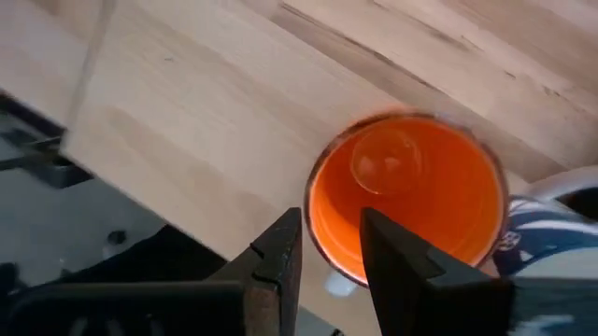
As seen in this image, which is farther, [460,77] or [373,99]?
[460,77]

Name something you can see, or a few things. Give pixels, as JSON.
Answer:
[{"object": "orange-lined mug", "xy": [410, 187]}]

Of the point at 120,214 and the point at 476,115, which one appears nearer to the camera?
the point at 476,115

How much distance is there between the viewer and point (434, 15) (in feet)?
0.80

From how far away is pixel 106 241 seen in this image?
1.46 m

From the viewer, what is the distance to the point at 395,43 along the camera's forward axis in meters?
0.25

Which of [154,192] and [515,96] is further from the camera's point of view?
[154,192]

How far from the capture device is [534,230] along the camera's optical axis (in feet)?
0.49

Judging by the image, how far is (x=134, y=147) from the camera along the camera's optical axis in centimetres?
27.1

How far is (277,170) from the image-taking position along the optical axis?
0.841ft

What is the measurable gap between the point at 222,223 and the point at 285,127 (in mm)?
107

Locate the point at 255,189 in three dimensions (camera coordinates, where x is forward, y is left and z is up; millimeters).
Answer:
(264, 43, -18)

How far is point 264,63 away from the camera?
23.4 cm

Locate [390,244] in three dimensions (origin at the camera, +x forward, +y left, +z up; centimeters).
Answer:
(7.7, -2.2, -1.9)

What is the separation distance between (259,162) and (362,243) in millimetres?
170

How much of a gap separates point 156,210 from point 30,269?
6.272ft

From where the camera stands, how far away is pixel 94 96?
26.5 cm

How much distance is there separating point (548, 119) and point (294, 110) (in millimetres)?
211
